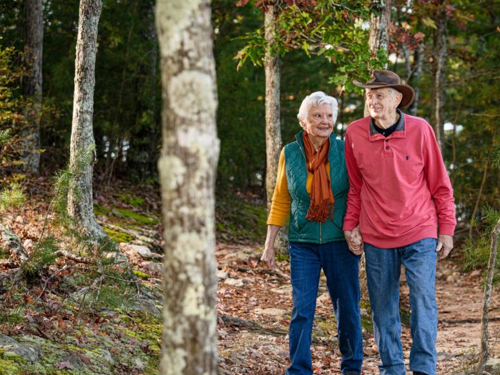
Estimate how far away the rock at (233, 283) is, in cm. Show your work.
Opposite edges: (224, 281), (244, 283)
True size ~ 28.1 cm
Apparent size = sqrt((244 - 224)**2 + (283 - 281)**2) = 20 px
Focal length ~ 660 px
Depth = focal length * true size / apparent size = 660 * 28.1 / 20 = 927.3 cm
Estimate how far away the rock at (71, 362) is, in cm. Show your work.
Opposite edges: (55, 365), (83, 365)
True size ~ 21.1 cm
Apparent size = 83 - 55 = 28 px
Depth = focal length * true size / apparent size = 660 * 21.1 / 28 = 497.4 cm
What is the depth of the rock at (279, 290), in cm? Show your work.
Opposite edges: (271, 291), (291, 285)
True size ~ 29.6 cm
Apparent size = sqrt((291 - 271)**2 + (291 - 285)**2) = 21 px
Depth = focal length * true size / apparent size = 660 * 29.6 / 21 = 930.3 cm
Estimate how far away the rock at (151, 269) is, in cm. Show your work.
Opposite edges: (140, 265), (163, 269)
True size ~ 30.2 cm
Apparent size = sqrt((163 - 140)**2 + (269 - 265)**2) = 23 px
Depth = focal length * true size / apparent size = 660 * 30.2 / 23 = 866.6 cm
